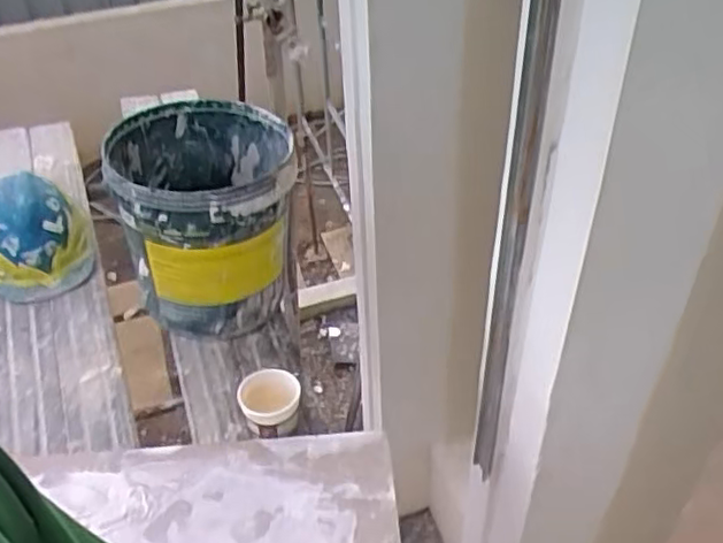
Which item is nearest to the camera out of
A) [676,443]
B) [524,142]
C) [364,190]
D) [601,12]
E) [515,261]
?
[601,12]

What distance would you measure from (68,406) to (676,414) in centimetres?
103.9

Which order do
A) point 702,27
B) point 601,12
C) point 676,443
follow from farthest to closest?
point 676,443, point 601,12, point 702,27

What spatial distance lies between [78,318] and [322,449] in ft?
1.862

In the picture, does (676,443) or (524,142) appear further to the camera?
(676,443)

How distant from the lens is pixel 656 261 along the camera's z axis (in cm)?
91.2

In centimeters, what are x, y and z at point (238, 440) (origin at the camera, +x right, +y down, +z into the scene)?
(-19.7, 27.0, 119.9)

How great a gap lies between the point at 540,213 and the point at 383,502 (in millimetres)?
469

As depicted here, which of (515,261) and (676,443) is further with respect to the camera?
(676,443)

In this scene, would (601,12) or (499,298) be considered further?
(499,298)

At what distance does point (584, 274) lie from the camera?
3.073 feet

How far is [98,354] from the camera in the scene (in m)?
1.333

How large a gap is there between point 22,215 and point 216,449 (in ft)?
1.972

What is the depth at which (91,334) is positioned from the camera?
136.3 cm

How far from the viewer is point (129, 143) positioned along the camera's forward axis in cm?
133.6

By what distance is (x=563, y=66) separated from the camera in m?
0.794

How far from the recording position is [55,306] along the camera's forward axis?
55.70 inches

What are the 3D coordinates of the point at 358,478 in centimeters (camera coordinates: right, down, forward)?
(-0.5, 30.8, 111.6)

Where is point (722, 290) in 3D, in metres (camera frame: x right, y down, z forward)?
(0.548, 0.029, 1.135)

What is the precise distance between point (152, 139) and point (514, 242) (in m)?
0.718

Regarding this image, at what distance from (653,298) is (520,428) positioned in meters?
0.352

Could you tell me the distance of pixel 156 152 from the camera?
1376 mm

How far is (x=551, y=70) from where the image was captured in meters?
0.819
